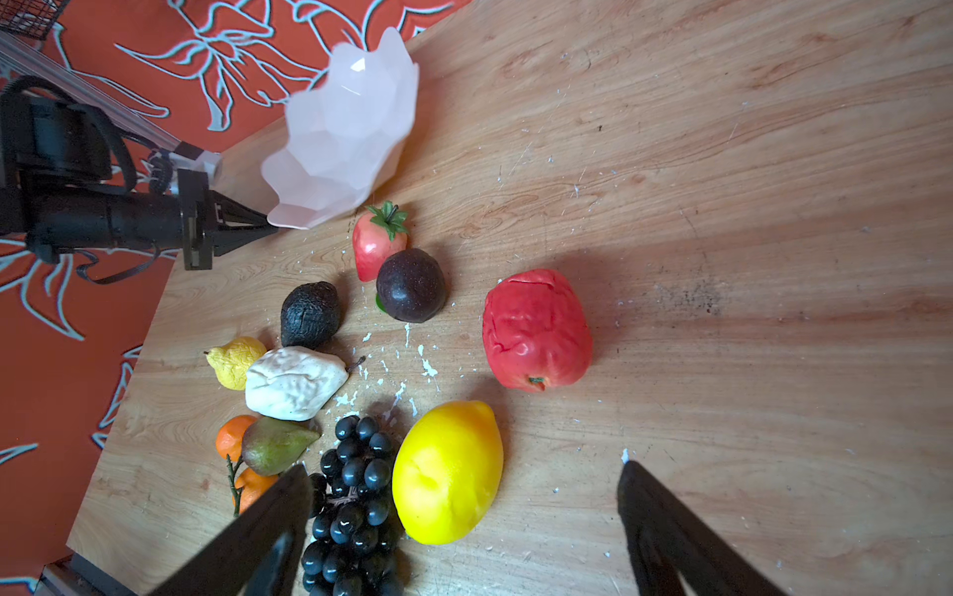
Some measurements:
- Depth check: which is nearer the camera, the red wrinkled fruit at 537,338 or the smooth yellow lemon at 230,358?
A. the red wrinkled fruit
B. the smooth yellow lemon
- A
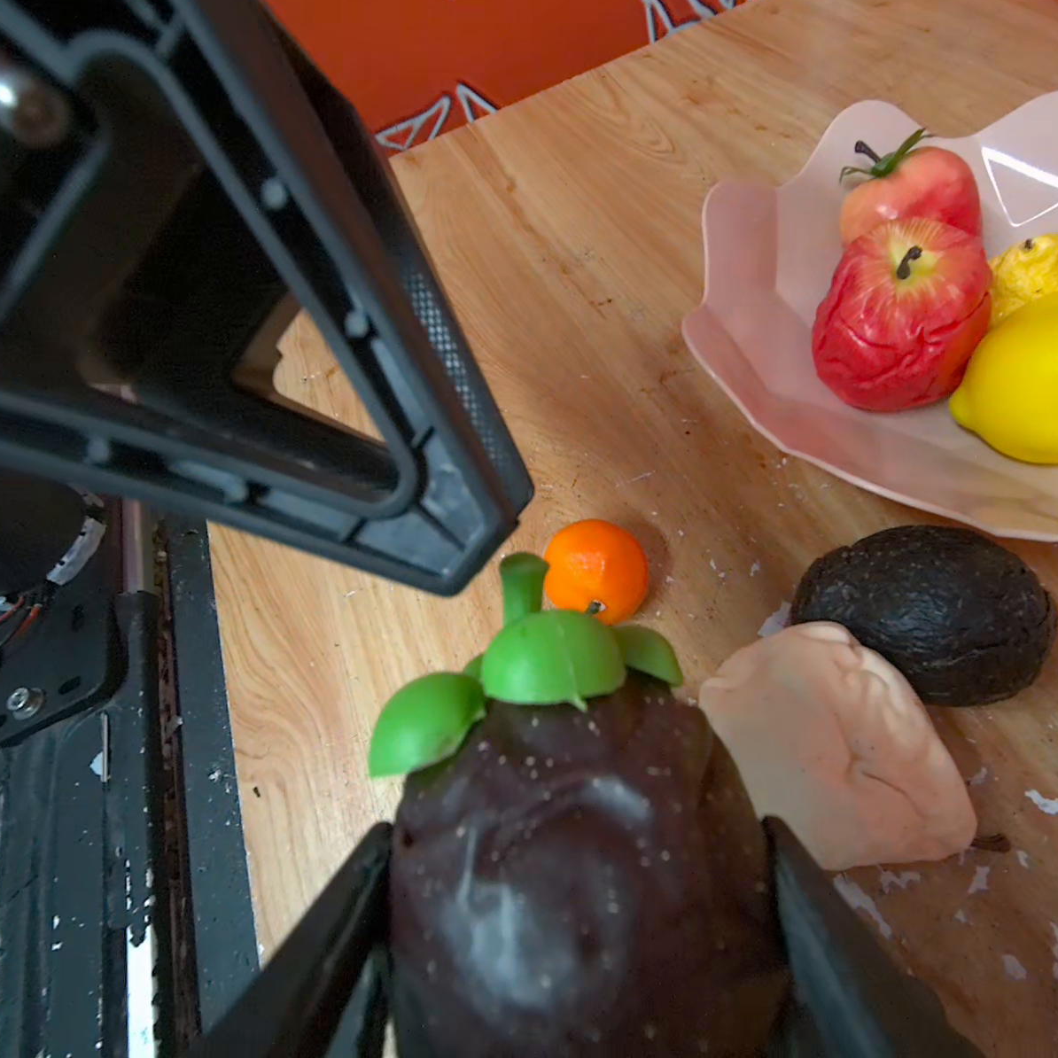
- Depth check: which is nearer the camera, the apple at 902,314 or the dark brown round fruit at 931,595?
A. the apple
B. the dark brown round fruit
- B
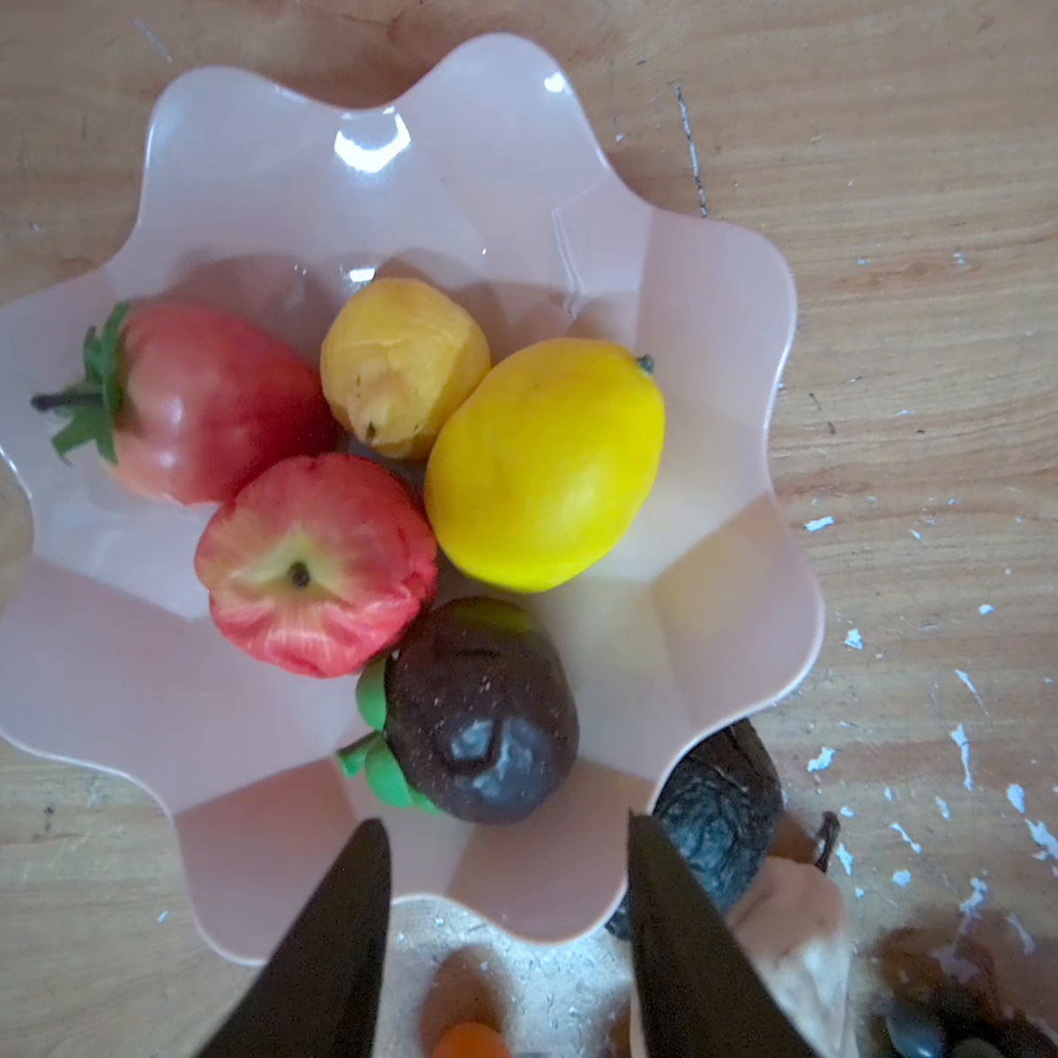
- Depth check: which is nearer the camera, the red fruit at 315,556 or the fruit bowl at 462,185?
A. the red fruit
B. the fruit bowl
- A
